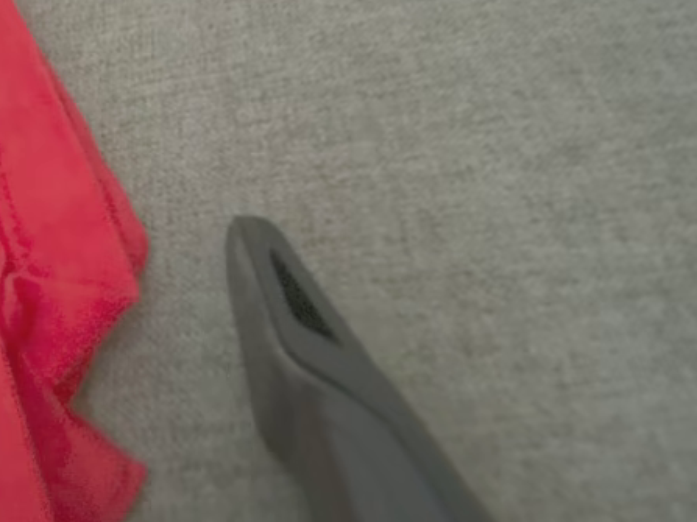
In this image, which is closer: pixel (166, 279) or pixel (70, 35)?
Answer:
The closer one is pixel (166, 279).
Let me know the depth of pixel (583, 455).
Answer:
9.5 cm, roughly.
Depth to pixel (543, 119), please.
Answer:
Estimated at 12.2 cm.
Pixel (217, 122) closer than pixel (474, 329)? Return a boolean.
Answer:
false
